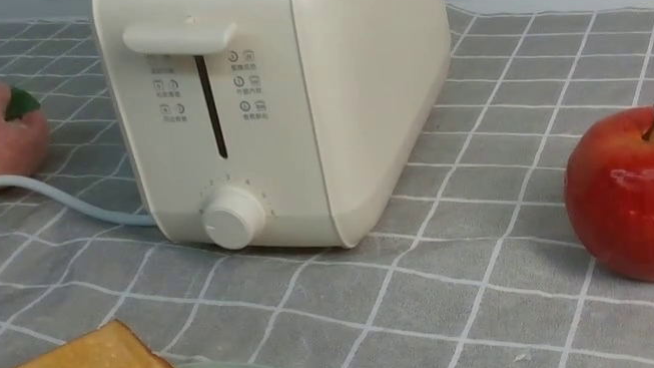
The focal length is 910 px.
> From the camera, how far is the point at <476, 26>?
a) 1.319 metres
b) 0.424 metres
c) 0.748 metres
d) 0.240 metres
c)
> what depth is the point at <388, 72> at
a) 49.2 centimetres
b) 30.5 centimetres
a)
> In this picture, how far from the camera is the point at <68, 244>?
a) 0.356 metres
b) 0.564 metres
b)
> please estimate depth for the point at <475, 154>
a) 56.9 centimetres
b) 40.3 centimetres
a)
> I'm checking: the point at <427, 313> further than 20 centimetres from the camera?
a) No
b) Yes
b)
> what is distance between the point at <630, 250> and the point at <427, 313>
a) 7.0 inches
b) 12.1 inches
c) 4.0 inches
c)
